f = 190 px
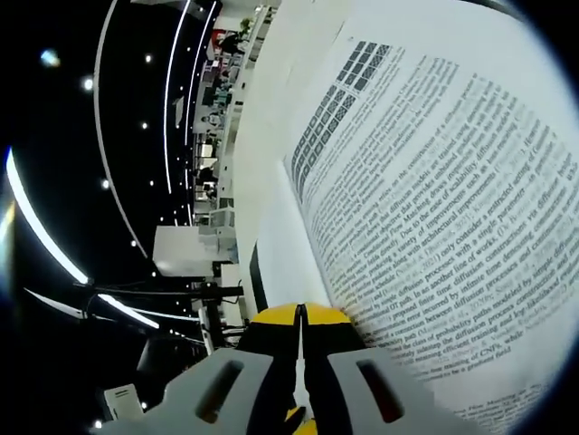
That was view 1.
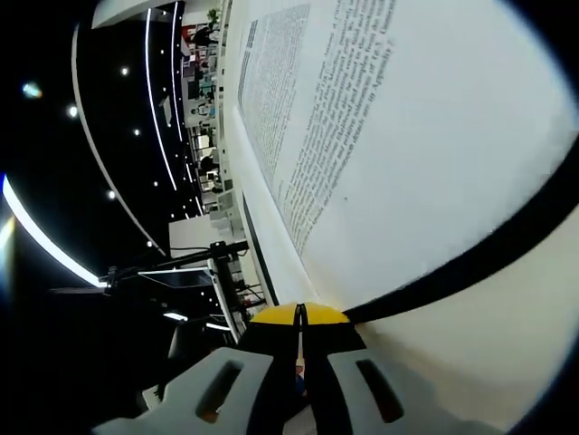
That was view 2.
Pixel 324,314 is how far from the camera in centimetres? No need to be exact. About 9 cm.
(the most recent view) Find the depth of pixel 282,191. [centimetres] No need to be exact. Estimated at 12 cm.
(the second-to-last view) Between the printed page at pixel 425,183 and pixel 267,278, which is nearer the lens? The printed page at pixel 425,183 is nearer the lens.
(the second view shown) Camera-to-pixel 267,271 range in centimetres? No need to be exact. Roughly 33 cm from the viewpoint.
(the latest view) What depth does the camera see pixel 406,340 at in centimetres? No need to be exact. The depth is 5 cm.
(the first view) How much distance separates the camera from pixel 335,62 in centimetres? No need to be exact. Depth: 10 cm.
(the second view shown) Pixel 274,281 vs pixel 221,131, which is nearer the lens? Pixel 274,281, I think.
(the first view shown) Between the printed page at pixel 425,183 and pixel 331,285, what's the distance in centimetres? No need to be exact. ~8 cm
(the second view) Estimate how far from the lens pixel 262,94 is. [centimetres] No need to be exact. Around 12 cm.
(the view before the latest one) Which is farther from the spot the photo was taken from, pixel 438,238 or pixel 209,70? That's pixel 209,70.
